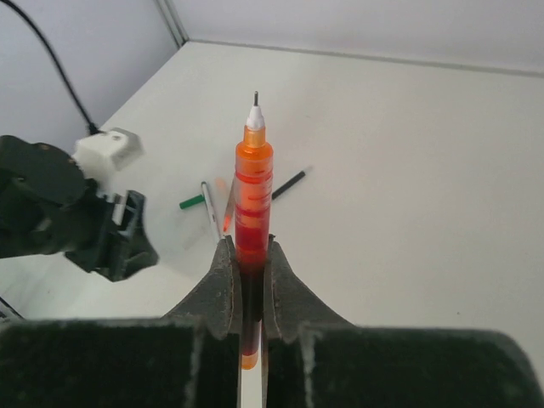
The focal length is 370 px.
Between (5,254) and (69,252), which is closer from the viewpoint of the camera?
(5,254)

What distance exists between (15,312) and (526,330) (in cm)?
68.7

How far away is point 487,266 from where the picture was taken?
0.431 metres

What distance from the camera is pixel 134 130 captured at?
0.764 meters

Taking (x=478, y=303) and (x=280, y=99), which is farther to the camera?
(x=280, y=99)

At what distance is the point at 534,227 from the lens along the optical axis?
1.460ft

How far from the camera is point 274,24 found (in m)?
0.799

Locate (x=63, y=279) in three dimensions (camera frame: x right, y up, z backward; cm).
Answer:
(-33.6, -12.1, -57.2)

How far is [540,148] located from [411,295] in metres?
0.283

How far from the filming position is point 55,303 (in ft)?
1.800

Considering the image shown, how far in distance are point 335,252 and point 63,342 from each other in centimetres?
46.8

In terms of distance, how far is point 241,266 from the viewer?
112mm

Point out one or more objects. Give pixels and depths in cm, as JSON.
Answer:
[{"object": "red pen", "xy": [253, 170], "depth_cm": 9.1}]

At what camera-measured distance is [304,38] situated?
31.00 inches

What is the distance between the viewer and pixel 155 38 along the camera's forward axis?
93.5 centimetres

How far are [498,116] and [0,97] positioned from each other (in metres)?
0.876

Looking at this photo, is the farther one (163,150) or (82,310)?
(163,150)

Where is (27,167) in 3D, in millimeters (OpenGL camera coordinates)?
(-180, 27, -260)
